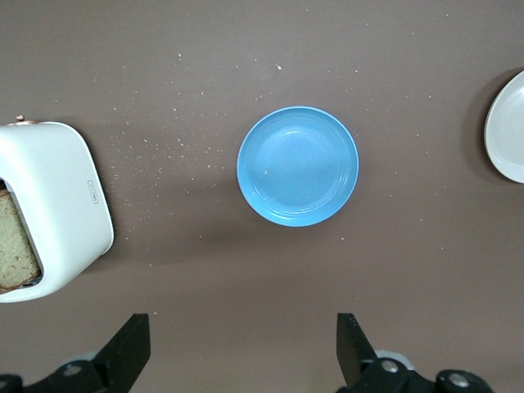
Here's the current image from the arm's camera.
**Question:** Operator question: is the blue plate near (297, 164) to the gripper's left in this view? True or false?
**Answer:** false

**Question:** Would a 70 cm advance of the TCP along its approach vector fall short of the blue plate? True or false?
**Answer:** false

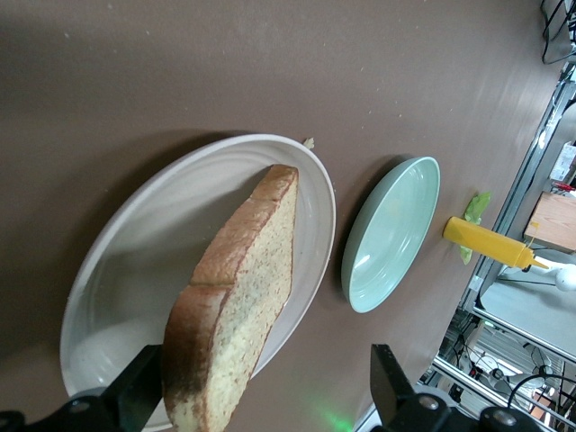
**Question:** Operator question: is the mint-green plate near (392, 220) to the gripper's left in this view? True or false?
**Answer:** false

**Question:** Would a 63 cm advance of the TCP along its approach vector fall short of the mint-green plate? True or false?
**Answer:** false

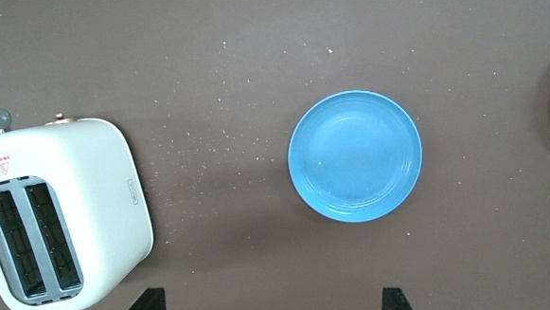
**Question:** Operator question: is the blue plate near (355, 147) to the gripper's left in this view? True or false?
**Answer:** false

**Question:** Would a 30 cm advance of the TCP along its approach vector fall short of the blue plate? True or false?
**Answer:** true

